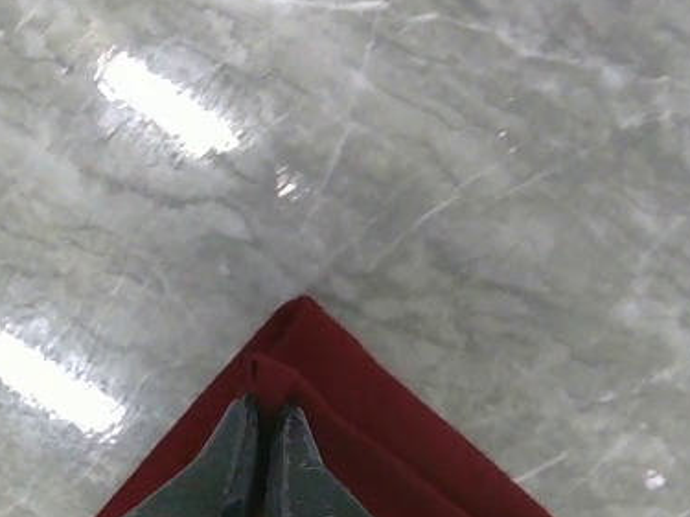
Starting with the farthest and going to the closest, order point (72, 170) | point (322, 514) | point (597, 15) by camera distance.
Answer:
1. point (597, 15)
2. point (72, 170)
3. point (322, 514)

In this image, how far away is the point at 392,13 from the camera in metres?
0.214

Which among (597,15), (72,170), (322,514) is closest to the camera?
(322,514)

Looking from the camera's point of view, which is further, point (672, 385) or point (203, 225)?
point (672, 385)

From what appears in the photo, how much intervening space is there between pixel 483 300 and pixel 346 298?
0.140 ft

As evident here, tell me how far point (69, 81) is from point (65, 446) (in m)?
0.106

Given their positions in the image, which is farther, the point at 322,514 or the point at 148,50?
the point at 148,50

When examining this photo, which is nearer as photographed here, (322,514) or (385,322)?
(322,514)

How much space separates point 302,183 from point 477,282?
0.203ft

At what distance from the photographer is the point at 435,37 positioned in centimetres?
21.7

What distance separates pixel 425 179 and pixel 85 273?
104mm

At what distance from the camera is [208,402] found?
21.4cm

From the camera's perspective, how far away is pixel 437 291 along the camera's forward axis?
0.734 feet

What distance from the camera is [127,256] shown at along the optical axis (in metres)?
0.207

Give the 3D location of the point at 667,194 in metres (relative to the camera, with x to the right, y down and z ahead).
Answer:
(0.100, -0.020, 0.233)

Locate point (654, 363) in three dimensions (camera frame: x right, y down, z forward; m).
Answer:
(0.101, 0.035, 0.238)

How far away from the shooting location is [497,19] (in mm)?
219

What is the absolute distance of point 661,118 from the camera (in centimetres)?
23.1

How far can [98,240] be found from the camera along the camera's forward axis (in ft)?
0.675

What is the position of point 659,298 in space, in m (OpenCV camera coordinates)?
(0.101, 0.013, 0.236)

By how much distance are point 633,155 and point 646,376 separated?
0.233 ft

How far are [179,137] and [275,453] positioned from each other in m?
0.119

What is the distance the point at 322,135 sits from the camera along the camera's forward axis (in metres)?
0.214
